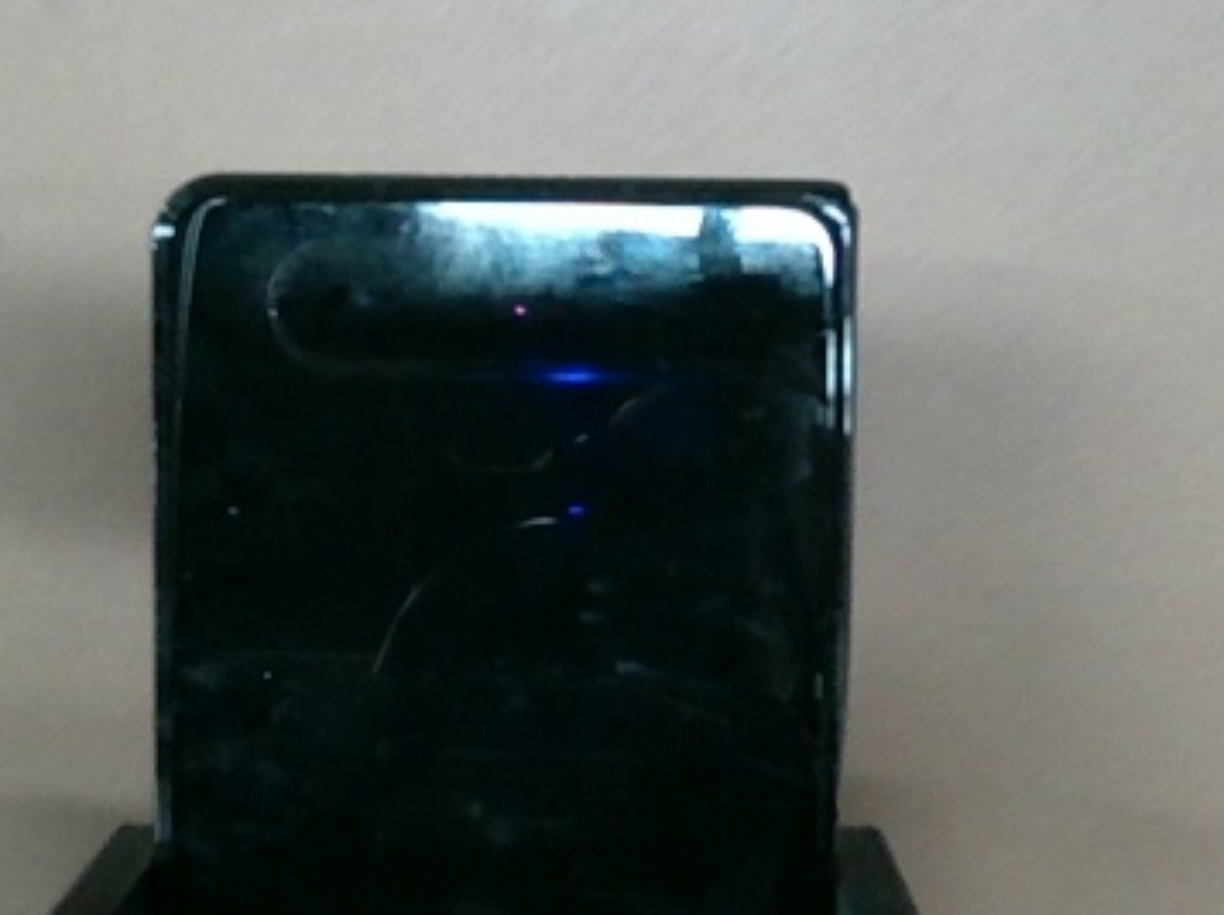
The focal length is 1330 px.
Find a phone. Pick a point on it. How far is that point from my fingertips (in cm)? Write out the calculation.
Where the fingertips would meet: pixel (496, 876), depth ≈ 16.4 cm
Phone: pixel (505, 443), depth ≈ 12.8 cm
Forward = object depth − fingertip depth = 12.8 − 16.4 = -3.6 cm
Right of the fingertips ≈ 0.3 cm
Down from the fingertips ≈ -5.6 cm
Straight-line distance = √(forward² + right² + down²) = √((-3.6)² + 0.3² + (-5.6)²) = 6.7 cm
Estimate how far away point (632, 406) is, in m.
0.127
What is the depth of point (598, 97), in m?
0.165
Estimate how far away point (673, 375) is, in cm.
12.7
